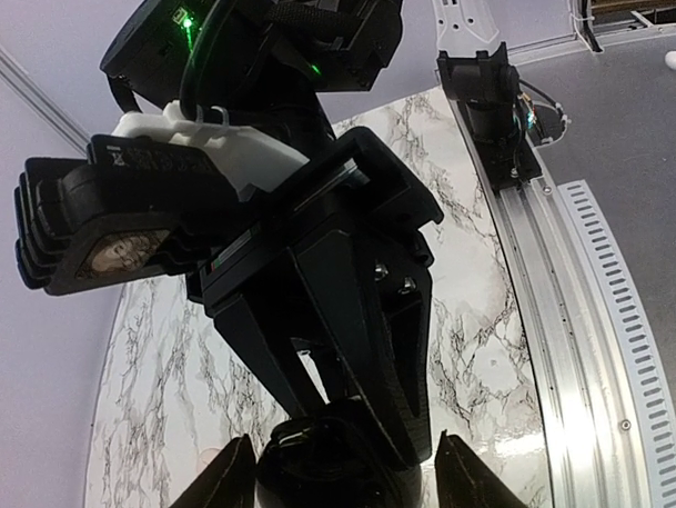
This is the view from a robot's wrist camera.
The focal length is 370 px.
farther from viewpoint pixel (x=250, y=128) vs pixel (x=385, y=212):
pixel (x=385, y=212)
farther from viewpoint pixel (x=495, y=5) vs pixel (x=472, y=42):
pixel (x=495, y=5)
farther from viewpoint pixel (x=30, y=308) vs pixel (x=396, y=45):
pixel (x=30, y=308)
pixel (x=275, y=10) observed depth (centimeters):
15.5
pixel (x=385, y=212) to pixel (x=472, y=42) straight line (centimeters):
31.8
